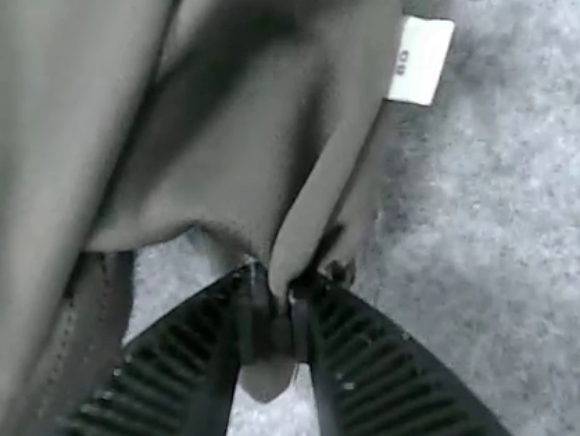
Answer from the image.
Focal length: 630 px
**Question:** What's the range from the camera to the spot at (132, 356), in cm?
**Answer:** 10.1 cm

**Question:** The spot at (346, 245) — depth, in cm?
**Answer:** 14.0 cm

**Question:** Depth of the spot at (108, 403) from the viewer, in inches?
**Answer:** 3.6 in

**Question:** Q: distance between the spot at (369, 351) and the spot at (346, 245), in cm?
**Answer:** 4.3 cm

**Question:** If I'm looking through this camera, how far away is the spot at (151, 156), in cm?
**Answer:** 15.3 cm

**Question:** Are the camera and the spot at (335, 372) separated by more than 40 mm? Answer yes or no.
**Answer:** yes

